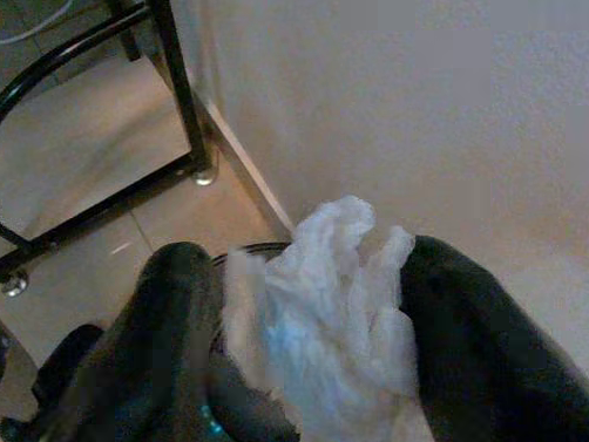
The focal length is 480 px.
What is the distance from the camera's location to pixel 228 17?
19.15 inches

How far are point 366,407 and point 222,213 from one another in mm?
700

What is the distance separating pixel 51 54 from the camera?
0.467 meters

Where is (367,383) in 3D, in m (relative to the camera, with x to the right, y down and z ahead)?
(0.012, 0.027, 0.079)

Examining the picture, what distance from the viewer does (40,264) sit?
72.7 cm

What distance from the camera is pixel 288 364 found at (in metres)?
0.081

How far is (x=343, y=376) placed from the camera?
79mm

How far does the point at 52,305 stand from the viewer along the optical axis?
70.2 cm

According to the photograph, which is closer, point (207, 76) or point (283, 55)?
point (283, 55)

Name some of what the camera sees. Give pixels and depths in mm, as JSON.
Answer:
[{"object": "thin crumpled white sheet", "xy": [331, 306], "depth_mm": 82}, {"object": "floor tiles", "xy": [67, 155], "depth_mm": 750}]

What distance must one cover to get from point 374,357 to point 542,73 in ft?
0.515

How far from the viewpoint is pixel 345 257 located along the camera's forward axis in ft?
0.291

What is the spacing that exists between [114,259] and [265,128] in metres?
0.349

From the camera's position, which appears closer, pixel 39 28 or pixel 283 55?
pixel 283 55

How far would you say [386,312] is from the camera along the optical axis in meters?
0.081

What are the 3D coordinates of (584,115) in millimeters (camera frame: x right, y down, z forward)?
(106, -38, 180)

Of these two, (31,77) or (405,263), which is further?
(31,77)

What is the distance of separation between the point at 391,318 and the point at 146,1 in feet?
1.617
